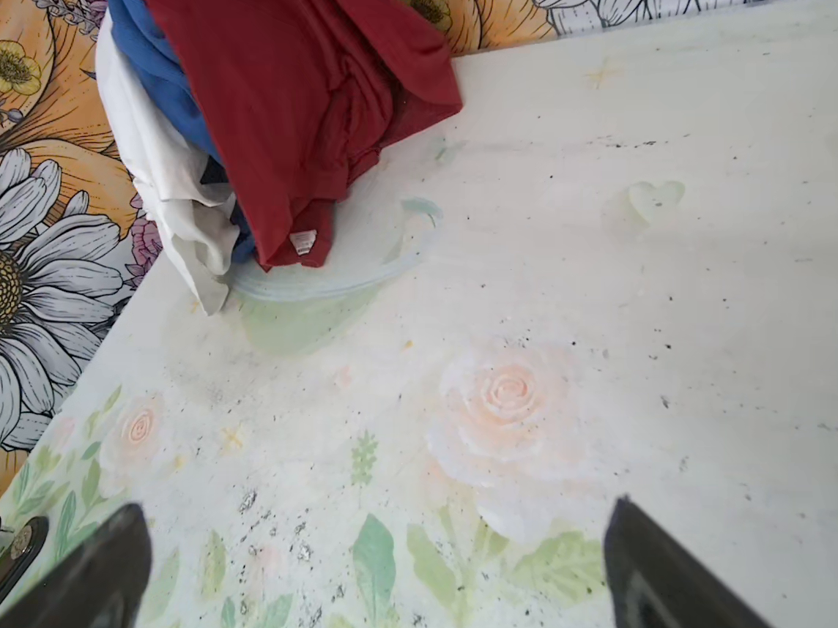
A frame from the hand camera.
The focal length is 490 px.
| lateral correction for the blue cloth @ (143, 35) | Left. |
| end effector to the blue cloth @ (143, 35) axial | 365 millimeters. |
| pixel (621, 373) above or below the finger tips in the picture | Above. |
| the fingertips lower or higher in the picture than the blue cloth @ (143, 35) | Lower. |
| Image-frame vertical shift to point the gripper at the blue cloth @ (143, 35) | Up. |
